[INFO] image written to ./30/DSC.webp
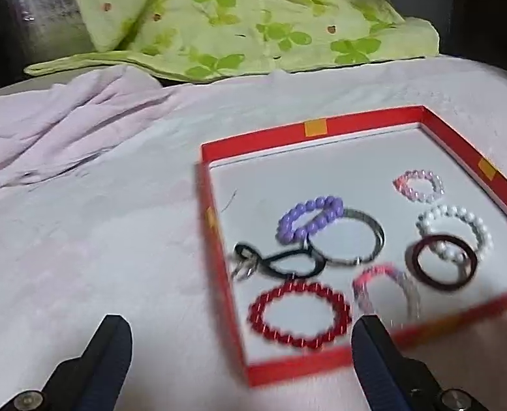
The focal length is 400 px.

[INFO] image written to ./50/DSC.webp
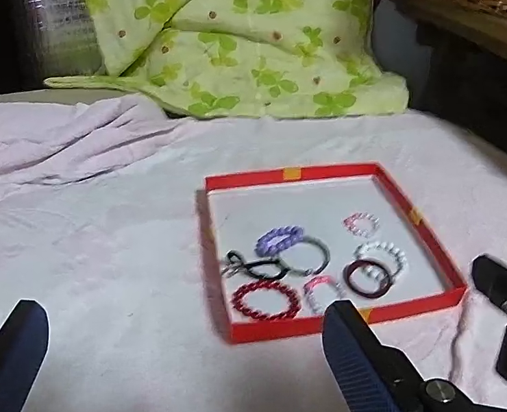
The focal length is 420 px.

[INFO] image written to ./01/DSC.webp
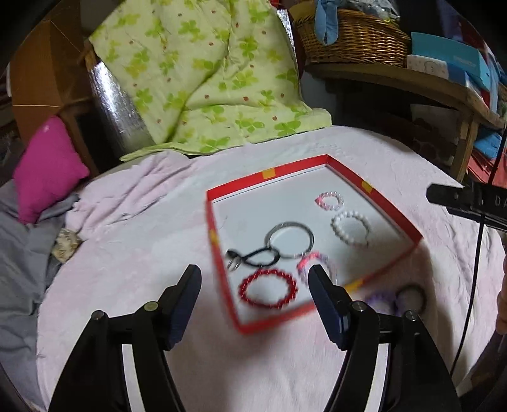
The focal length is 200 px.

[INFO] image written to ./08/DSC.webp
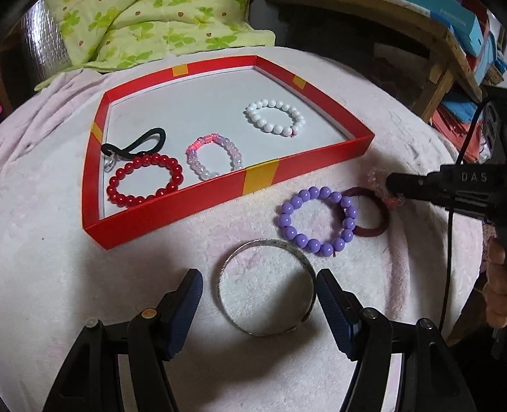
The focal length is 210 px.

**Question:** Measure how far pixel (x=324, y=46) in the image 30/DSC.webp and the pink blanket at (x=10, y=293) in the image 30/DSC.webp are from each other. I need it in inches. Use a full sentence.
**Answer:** Pixel (x=324, y=46) in the image 30/DSC.webp and the pink blanket at (x=10, y=293) in the image 30/DSC.webp are 25.2 inches apart.

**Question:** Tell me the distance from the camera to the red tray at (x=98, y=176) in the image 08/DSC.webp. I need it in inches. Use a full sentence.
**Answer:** The red tray at (x=98, y=176) in the image 08/DSC.webp lies at roughly 5.9 inches from the camera.

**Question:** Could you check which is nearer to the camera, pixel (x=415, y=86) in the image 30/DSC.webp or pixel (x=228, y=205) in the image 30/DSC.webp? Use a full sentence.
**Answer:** The nearer to the camera, of pixel (x=415, y=86) in the image 30/DSC.webp and pixel (x=228, y=205) in the image 30/DSC.webp, is pixel (x=228, y=205) in the image 30/DSC.webp.

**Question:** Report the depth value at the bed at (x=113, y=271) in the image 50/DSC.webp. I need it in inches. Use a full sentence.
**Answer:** Along the camera's viewing axis, the bed at (x=113, y=271) in the image 50/DSC.webp is 18.5 inches out.

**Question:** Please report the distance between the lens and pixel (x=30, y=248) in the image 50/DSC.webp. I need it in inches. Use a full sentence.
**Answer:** The photo places pixel (x=30, y=248) in the image 50/DSC.webp at a depth of 19.4 inches.

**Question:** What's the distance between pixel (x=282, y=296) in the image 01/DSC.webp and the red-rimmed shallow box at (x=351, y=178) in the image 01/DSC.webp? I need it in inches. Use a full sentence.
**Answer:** A string stretched from pixel (x=282, y=296) in the image 01/DSC.webp to the red-rimmed shallow box at (x=351, y=178) in the image 01/DSC.webp would measure 9.9 inches.

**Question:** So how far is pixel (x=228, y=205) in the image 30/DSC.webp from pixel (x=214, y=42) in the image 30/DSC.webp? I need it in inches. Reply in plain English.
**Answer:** Straight-line distance, pixel (x=228, y=205) in the image 30/DSC.webp to pixel (x=214, y=42) in the image 30/DSC.webp: 19.1 inches.

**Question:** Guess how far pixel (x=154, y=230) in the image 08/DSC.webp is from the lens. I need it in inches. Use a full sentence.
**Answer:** Seen from the camera, pixel (x=154, y=230) in the image 08/DSC.webp lies at a depth of 5.4 inches.

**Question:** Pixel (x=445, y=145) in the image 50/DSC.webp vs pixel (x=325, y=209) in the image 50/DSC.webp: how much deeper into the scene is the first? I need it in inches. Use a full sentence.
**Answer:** Compared with pixel (x=325, y=209) in the image 50/DSC.webp, pixel (x=445, y=145) in the image 50/DSC.webp is farther from the lens by 7.7 inches.

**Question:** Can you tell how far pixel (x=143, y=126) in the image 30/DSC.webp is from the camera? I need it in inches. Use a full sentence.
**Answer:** Pixel (x=143, y=126) in the image 30/DSC.webp is at a depth of 22.3 inches.

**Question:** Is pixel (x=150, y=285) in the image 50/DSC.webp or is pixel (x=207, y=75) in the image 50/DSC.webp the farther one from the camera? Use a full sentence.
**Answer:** Of pixel (x=150, y=285) in the image 50/DSC.webp and pixel (x=207, y=75) in the image 50/DSC.webp, the camera is farther from pixel (x=207, y=75) in the image 50/DSC.webp.

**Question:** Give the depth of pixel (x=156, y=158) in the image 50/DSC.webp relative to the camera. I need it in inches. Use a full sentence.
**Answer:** The photo places pixel (x=156, y=158) in the image 50/DSC.webp at a depth of 27.9 inches.

